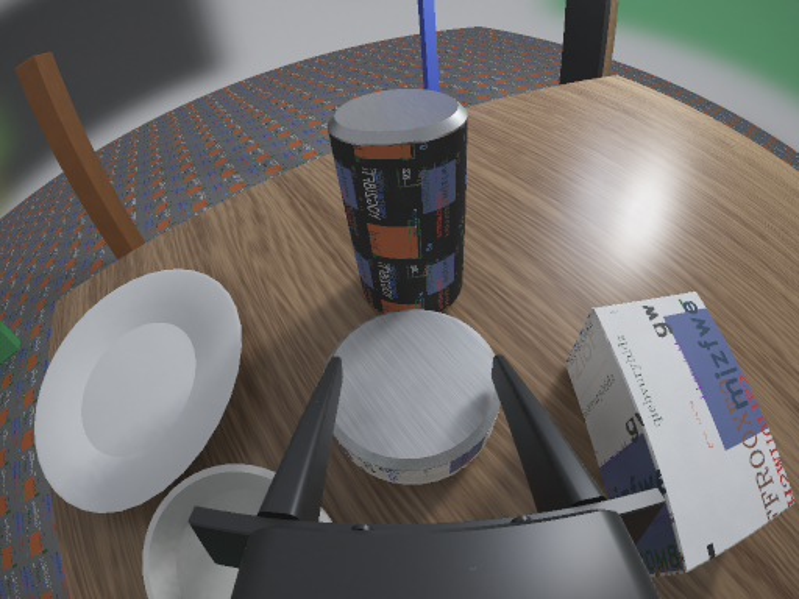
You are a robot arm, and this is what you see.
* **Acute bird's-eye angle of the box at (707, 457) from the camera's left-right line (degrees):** 85°
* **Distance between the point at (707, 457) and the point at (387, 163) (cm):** 18.1cm
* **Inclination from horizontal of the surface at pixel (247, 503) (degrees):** 0°
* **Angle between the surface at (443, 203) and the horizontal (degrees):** 90°
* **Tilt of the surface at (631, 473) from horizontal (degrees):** 90°
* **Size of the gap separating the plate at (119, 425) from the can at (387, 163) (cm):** 8.0cm
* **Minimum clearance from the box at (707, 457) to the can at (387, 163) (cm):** 7.8cm
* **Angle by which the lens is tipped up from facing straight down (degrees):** 41°
